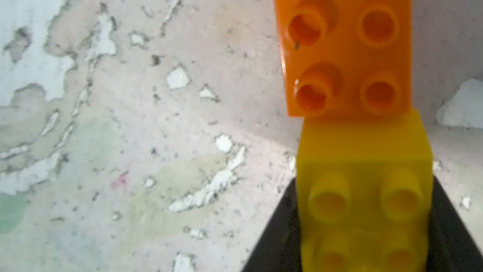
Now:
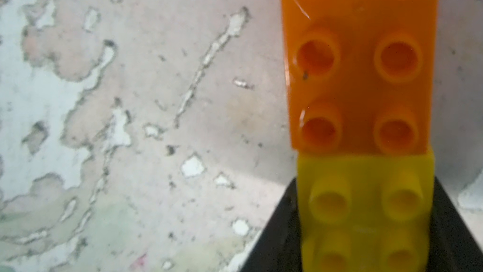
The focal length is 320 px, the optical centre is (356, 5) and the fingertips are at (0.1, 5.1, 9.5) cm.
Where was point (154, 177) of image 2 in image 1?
[139, 89]
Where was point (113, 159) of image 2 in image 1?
[98, 69]
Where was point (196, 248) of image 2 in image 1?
[179, 165]
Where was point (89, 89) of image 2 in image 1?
out of view
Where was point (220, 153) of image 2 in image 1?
[205, 64]
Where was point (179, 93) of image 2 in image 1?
out of view
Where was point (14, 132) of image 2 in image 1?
out of view
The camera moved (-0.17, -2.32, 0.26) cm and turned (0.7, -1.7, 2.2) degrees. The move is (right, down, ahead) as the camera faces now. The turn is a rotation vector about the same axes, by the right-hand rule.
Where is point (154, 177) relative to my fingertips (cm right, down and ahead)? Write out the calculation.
In image 1: (139, 89)
Lens distortion: small
With the camera's turn undone = (139, 89) rotated by (-0.7, 1.7, -2.2) degrees = (155, 100)
Shift in y = 100 − 177 = -77 px
Pixels from centre = 100 − 5 = 95 px
Depth = (focal length × move down − pixels from centre × move ahead) ÷ shift = (320 × (-2.32) − 95 × 0.26) ÷ (-77) = (-742.4 − 24.7) ÷ (-77) = -767.1 ÷ (-77) = 10.0 cm
Right of the camera ≈ -6.3 cm
Down from the camera ≈ 5.0 cm
From the fingertips = (right, down, depth) − fingertips = (-6.3, 5.0, 10.0) − (0.1, 5.1, 9.5) = (-6.4, -0.1, 0.5) cm
Would closing now pinch that exact spot? no
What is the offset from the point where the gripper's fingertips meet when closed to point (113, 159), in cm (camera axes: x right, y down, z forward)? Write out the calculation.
In image 1: (98, 69)
Lens distortion: small, but non-square pixels can throw off triangulation
Depth ≈ 10.5 cm
Right of the camera ≈ -8.0 cm
Down from the camera ≈ 4.7 cm
From the fingertips = (right, down, depth) − fingertips = (-8.0, 4.7, 10.5) − (0.1, 5.1, 9.5) = (-8.1, -0.4, 1.0) cm
Would closing now pinch that exact spot? no
